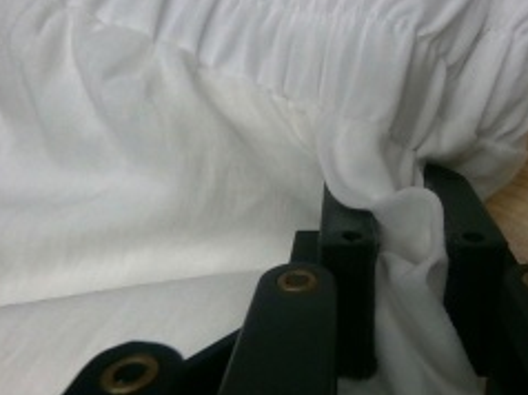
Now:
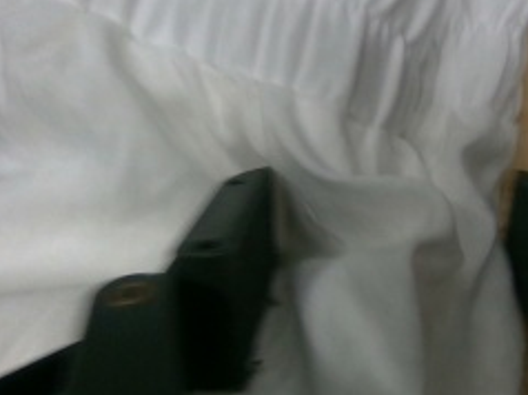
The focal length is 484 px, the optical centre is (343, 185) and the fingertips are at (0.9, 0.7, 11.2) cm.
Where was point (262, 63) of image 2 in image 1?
[323, 91]
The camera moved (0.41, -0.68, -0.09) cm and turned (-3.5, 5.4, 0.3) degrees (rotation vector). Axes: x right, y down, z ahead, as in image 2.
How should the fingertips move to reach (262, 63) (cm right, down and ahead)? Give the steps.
Same point in image 1: (323, 91)
Lens distortion: small
With the camera's turn undone = (323, 91) rotated by (3.5, -5.4, -0.3) degrees = (276, 59)
Parallax in x = 276 − 262 = 14 px
Pixels from centre = 276 − 343 = -67 px
Depth = (focal length × move right − pixels from centre × move ahead) / parallax = (484 × 0.41 − (-67) × (-0.09)) / 14 = (198.44 − 6.03) / 14 = 192.41 / 14 = 13.7 cm
Right of the camera = (x − centre x) × depth / focal length = (262 − 343) × 13.7 / 484 = -2.3 cm
Down from the camera = (y − centre y) × depth / focal length = (63 − 185) × 13.7 / 484 = -3.5 cm
From the fingertips = (right, down, depth) − fingertips = (-2.3, -3.5, 13.7) − (0.9, 0.7, 11.2) = (-3.2, -4.2, 2.5) cm
Between the fingers? no
